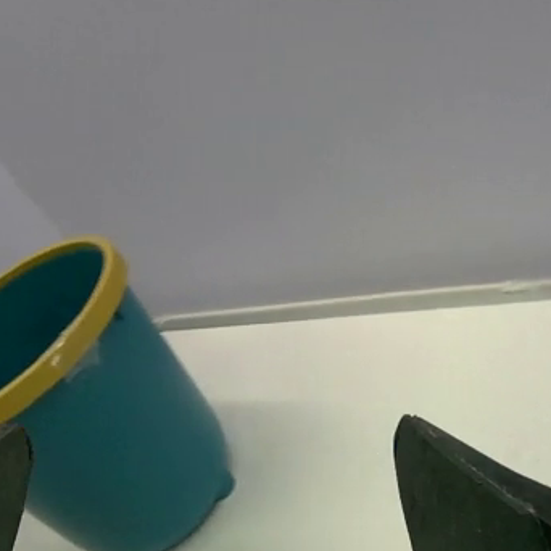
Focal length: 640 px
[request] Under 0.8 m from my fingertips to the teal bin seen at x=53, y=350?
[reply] yes
